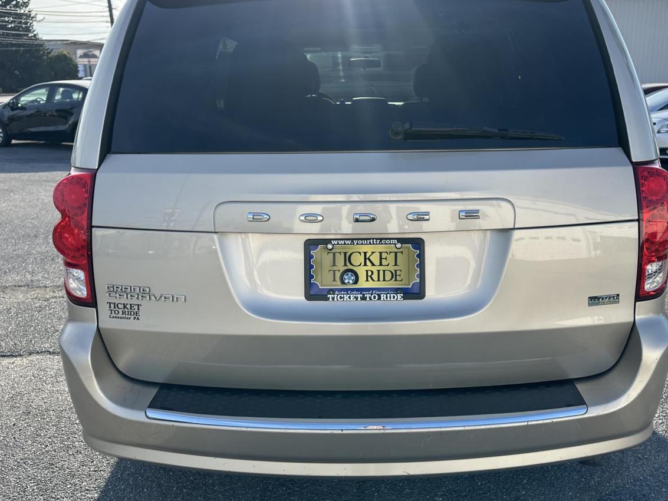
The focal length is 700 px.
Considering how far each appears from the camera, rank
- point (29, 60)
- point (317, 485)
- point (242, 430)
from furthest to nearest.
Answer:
point (29, 60) > point (317, 485) > point (242, 430)

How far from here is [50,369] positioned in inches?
157

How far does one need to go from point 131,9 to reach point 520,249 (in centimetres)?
154

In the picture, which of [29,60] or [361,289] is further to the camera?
[29,60]

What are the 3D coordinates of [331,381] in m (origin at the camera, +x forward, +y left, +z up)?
(2.20, 0.01, -0.41)

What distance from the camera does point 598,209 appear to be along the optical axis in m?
2.12

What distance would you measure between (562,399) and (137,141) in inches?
61.3

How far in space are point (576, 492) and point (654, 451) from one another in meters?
0.51

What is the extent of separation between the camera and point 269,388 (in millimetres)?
2223

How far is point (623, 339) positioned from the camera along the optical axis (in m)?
2.23

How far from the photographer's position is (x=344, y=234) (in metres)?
2.09

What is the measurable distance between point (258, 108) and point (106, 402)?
1.05 m

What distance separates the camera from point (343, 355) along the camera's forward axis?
215cm

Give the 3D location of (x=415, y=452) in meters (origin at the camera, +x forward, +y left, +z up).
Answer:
(2.08, -0.24, -0.60)

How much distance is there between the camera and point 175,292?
2.18 m

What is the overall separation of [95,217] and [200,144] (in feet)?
1.29

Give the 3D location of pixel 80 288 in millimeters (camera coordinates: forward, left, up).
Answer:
(2271, 809, -120)

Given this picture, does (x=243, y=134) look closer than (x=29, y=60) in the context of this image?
Yes

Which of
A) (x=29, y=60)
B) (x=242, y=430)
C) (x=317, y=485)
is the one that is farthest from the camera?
(x=29, y=60)

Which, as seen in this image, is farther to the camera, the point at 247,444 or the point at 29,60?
the point at 29,60

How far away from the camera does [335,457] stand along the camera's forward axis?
6.85 ft

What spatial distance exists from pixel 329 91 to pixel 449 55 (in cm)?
43

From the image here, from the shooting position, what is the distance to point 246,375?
2.21m
